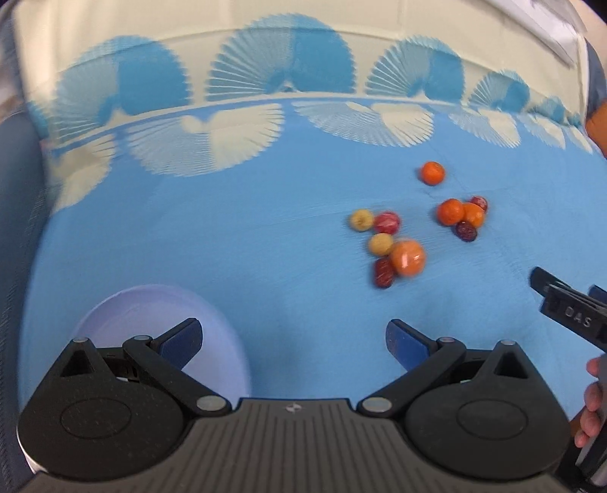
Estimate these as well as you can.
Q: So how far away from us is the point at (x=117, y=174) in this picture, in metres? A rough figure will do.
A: I'd estimate 0.38 metres.
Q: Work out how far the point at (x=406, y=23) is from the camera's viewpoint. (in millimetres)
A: Looks like 380 millimetres.
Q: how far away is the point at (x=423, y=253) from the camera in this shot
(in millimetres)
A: 278 millimetres from the camera.
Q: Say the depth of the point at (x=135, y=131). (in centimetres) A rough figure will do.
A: 40 centimetres.
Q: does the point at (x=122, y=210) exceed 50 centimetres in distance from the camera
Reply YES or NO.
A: NO.
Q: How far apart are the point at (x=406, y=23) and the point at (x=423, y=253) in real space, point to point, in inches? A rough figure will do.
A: Roughly 18 inches.
